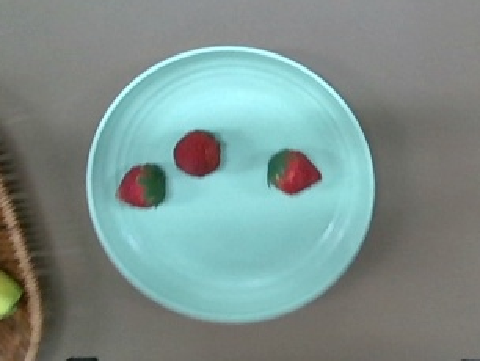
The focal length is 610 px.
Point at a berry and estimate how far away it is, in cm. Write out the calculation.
Position in the image: (198, 154)
Opposite edges: (173, 153), (220, 153)
Apparent size = 220 - 173 = 47 px
Real size: about 3.1 cm
Depth = focal length * real size / apparent size = 610 * 3.1 / 47 = 40.2 cm
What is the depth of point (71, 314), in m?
0.46
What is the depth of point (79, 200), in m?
0.44
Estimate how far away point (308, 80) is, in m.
0.41
